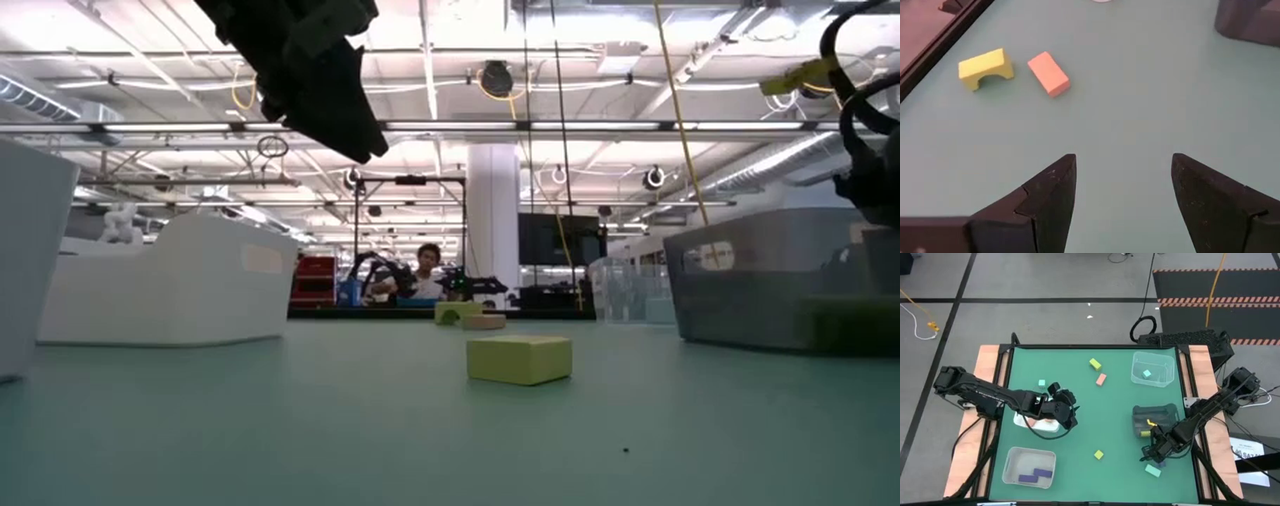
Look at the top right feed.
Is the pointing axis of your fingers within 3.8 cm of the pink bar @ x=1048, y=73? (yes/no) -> no
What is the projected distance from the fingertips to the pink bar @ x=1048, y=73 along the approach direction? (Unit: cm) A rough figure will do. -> 22 cm
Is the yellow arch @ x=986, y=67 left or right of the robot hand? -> left
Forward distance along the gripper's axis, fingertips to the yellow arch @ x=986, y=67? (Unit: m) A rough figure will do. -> 0.22 m
